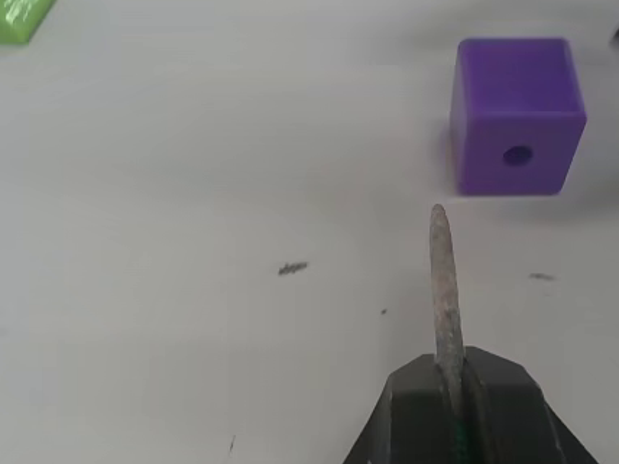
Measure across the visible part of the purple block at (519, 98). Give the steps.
True span ≈ 3.8 cm
Edge pixels: (519, 38), (519, 195)
Span in pixels = 195 - 38 = 157 px
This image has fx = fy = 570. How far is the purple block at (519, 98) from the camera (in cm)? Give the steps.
Distance = focal length * true span / span in pixels = 570 * 3.8 / 157 = 13.8 cm
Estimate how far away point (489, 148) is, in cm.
13.6
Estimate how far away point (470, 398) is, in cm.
8.1
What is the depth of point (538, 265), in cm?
13.8
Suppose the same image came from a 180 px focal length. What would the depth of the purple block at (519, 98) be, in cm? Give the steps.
Distance = focal length * true span / span in pixels = 180 * 3.8 / 157 = 4.4 cm
